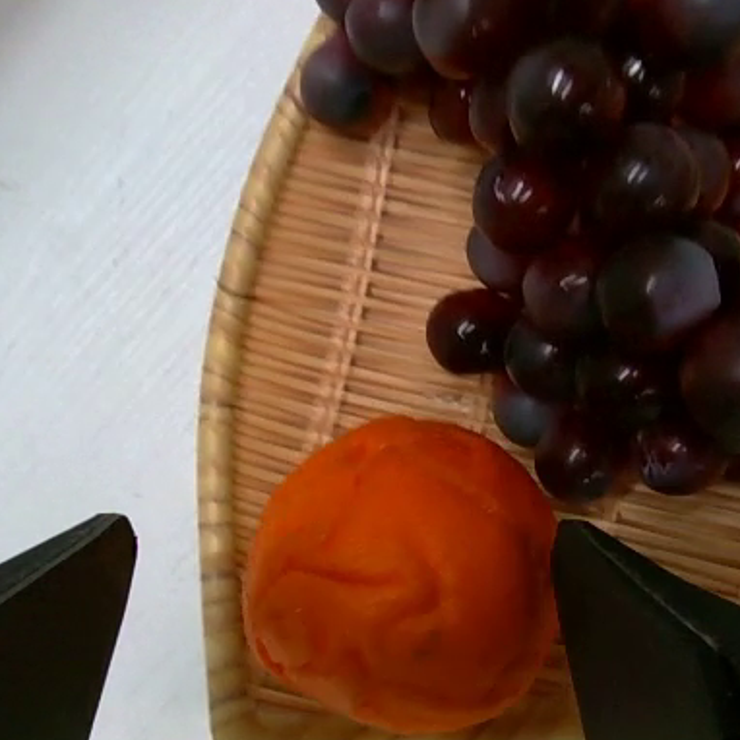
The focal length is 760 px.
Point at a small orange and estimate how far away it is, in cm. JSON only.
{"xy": [400, 572], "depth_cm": 13.3}
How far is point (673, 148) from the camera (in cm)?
13.1
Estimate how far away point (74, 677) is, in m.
0.123
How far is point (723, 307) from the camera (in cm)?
13.0
